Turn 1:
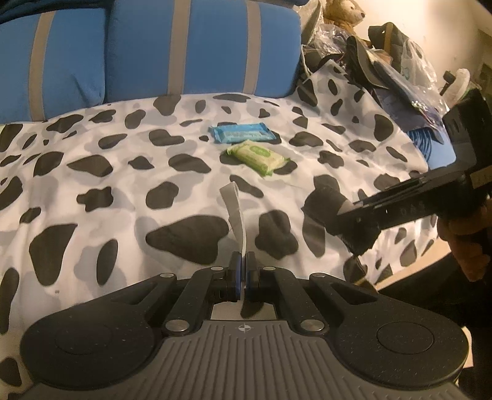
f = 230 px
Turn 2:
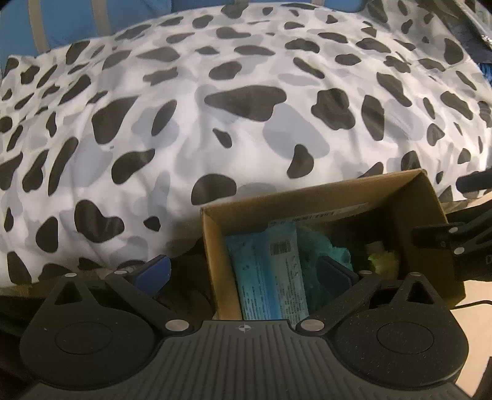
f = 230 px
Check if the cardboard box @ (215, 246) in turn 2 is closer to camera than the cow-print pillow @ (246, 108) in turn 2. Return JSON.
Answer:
{"result": true}
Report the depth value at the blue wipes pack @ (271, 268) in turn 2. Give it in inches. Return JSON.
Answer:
{"result_in": 9.2}
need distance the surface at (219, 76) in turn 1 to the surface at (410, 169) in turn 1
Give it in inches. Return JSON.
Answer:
{"result_in": 22.8}
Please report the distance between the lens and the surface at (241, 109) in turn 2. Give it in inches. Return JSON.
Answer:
{"result_in": 10.7}
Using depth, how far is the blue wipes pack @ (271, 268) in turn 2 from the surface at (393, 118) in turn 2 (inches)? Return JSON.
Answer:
{"result_in": 10.8}
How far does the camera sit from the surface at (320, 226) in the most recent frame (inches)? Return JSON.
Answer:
{"result_in": 11.2}
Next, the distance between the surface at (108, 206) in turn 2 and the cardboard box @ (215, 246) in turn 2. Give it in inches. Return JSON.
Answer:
{"result_in": 5.7}
